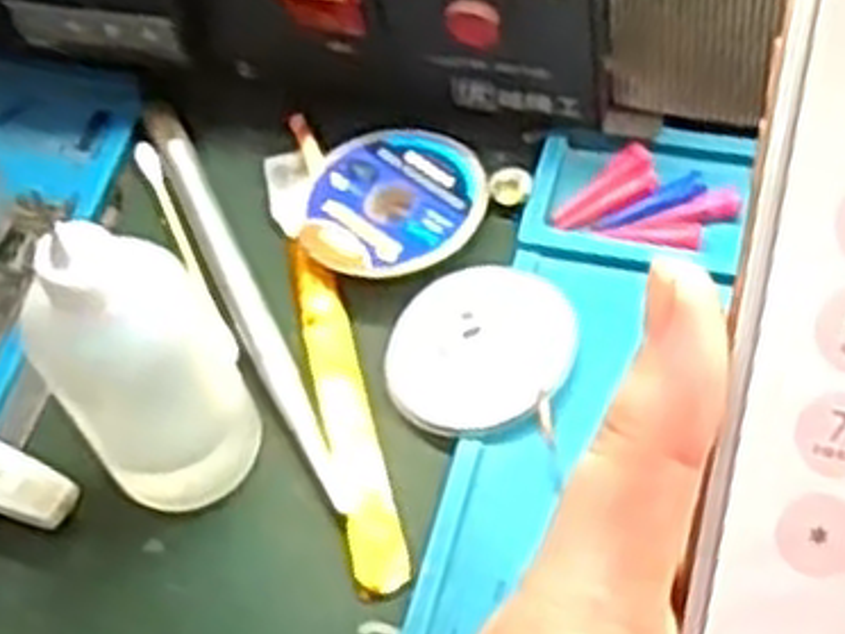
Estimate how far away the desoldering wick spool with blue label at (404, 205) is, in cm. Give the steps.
Opposite edges: (303, 206), (488, 205)
Real size across the line of sight ~ 4.5 cm
Size in pixels = sqrt((488 - 303)**2 + (206 - 205)**2) = 185 px
Focal length ~ 1530 px
Distance from the camera = focal length * real size / size in pixels = 1530 * 4.5 / 185 = 37.2 cm
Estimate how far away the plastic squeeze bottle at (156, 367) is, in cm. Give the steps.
Opposite edges: (54, 225), (233, 493)
Real size across the line of sight ~ 6.7 cm
Size in pixels = sqrt((233 - 54)**2 + (493 - 225)**2) = 322 px
Distance from the camera = focal length * real size / size in pixels = 1530 * 6.7 / 322 = 31.8 cm
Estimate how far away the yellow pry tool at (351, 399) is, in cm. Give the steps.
Opposite edges: (300, 245), (390, 597)
Real size across the line of sight ~ 8.3 cm
Size in pixels = sqrt((390 - 300)**2 + (597 - 245)**2) = 363 px
Distance from the camera = focal length * real size / size in pixels = 1530 * 8.3 / 363 = 35.0 cm
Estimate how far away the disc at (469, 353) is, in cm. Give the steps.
Opposite edges: (385, 353), (576, 351)
Real size across the line of sight ~ 4.4 cm
Size in pixels = sqrt((576 - 385)**2 + (353 - 351)**2) = 191 px
Distance from the camera = focal length * real size / size in pixels = 1530 * 4.4 / 191 = 35.2 cm
